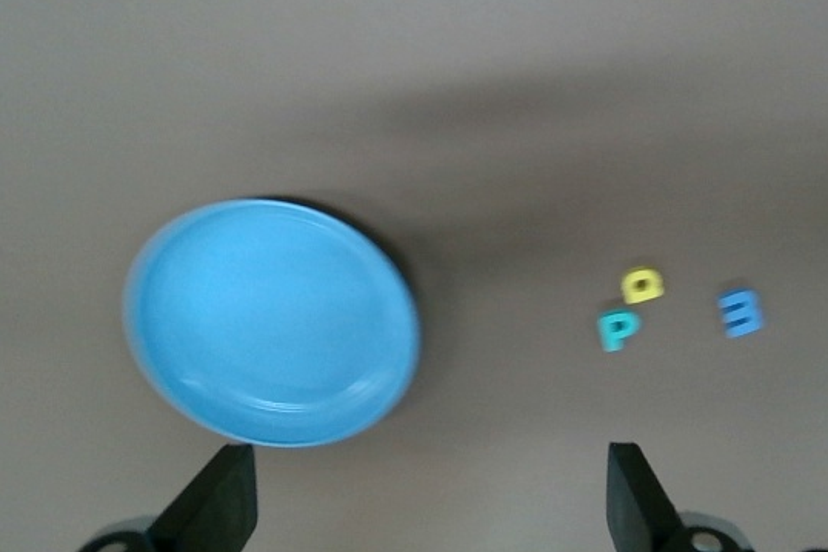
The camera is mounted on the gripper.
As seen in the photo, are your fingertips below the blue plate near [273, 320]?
Yes.
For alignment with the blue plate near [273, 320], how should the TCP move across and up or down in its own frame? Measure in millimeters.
It's 134 millimeters left and 26 millimeters down in the gripper's frame.
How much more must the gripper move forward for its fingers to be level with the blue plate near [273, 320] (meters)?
0.267 meters from the fingertips.
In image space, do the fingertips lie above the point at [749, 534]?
Yes.
